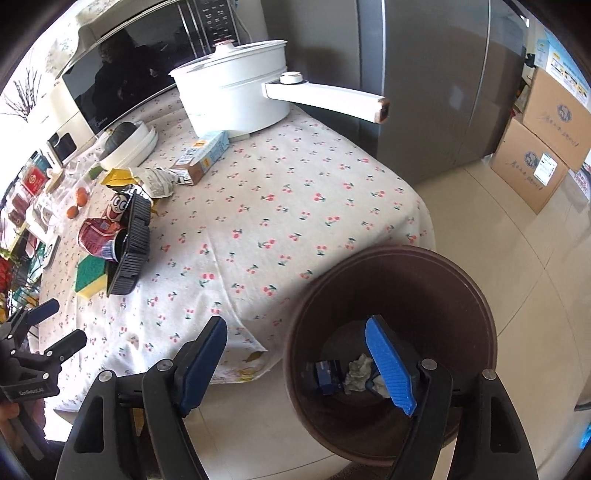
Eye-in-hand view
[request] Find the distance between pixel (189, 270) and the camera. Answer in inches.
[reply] 9.4
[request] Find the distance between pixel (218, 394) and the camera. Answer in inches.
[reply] 17.7
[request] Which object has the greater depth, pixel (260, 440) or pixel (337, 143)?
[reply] pixel (260, 440)
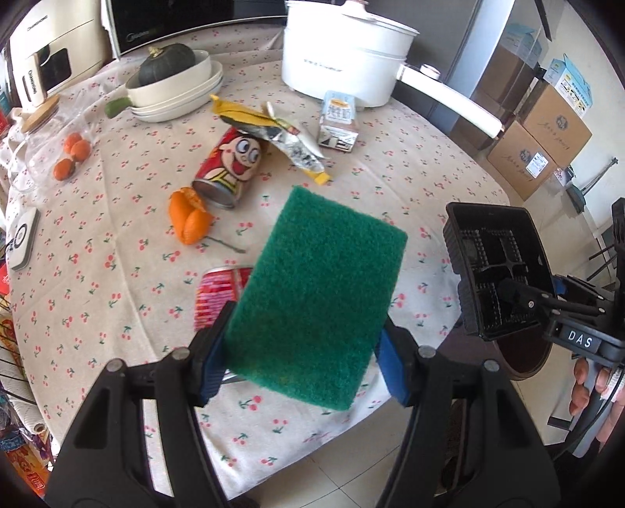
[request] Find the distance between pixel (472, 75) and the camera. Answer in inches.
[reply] 12.6
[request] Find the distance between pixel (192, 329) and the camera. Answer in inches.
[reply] 7.0
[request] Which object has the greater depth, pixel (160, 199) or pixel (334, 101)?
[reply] pixel (334, 101)
